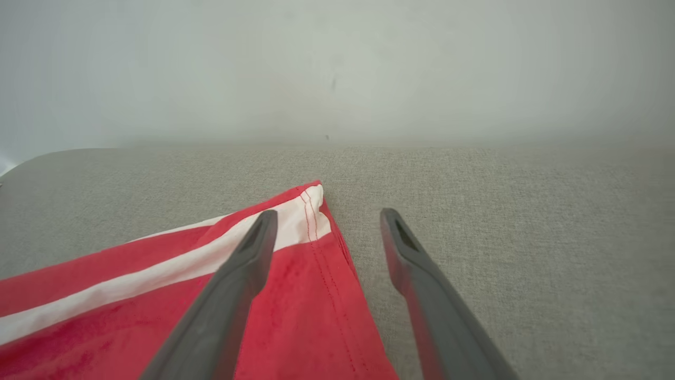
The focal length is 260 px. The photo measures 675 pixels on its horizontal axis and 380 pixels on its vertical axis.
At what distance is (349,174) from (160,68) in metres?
0.378

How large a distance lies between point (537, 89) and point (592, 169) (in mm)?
174

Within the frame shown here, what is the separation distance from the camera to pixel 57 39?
38.5 cm

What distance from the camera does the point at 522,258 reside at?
14.8 cm

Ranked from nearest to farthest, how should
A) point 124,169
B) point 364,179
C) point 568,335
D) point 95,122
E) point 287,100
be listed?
point 568,335, point 364,179, point 124,169, point 287,100, point 95,122

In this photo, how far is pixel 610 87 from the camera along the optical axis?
27.8 centimetres

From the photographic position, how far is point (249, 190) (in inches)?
9.35

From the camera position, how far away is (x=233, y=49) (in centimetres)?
34.6

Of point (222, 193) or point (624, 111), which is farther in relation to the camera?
point (624, 111)

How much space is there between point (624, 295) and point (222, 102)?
49.2 centimetres

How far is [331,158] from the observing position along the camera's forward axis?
25.0 cm

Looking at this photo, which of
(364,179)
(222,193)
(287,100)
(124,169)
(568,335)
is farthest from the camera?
(287,100)

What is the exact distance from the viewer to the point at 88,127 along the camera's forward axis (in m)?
0.536

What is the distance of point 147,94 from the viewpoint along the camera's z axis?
0.434m

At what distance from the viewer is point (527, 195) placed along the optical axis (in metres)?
0.176

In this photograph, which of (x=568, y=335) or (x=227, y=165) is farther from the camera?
(x=227, y=165)

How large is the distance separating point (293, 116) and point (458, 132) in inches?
9.73

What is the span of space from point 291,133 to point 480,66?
0.282 meters

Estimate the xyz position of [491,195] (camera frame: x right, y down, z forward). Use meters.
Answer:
(0.109, -0.011, 0.182)

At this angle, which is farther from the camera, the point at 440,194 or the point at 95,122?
the point at 95,122

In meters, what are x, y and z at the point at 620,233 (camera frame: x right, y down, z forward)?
(0.168, 0.014, 0.146)

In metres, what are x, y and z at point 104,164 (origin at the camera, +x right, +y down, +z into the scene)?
(-0.323, -0.062, 0.347)

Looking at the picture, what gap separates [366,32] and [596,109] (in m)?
0.292
